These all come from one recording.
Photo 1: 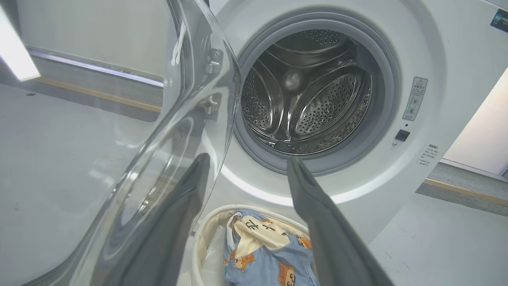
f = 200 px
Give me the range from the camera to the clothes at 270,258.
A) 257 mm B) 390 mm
B)

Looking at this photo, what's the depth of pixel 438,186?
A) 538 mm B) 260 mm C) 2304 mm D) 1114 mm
D)

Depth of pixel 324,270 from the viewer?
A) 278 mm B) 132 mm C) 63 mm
C)

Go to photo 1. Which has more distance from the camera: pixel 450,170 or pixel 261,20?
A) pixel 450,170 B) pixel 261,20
A)

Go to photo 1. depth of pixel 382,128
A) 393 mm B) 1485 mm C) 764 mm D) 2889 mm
A)

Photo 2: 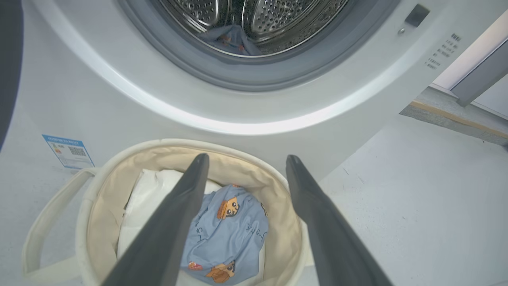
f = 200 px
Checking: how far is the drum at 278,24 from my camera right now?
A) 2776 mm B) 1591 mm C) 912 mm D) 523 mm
D)

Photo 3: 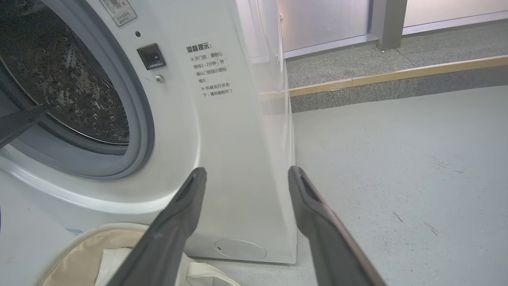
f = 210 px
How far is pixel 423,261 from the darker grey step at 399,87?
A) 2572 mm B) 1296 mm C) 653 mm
C)

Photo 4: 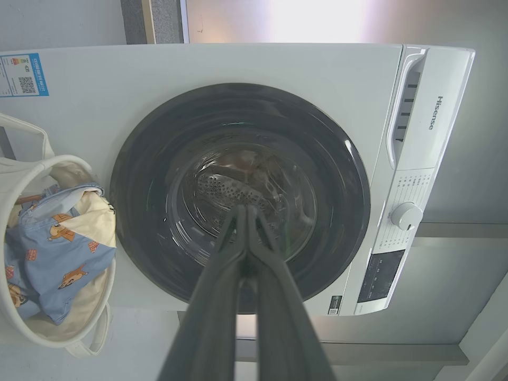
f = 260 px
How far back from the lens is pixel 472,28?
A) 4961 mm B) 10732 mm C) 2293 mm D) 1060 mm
D)

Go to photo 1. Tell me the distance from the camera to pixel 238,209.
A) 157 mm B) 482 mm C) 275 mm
B)

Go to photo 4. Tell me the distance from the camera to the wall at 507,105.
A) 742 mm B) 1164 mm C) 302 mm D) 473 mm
B)

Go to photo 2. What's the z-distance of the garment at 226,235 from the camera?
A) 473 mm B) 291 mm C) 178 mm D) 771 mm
B)

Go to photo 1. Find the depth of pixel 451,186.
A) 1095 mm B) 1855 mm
A)

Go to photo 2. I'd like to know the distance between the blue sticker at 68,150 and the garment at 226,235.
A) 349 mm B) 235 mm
A)

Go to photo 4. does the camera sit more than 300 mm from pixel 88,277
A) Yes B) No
A)

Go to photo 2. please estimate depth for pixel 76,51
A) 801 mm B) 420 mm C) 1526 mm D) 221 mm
D)

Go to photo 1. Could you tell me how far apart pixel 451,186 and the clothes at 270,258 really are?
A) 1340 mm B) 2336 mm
A)

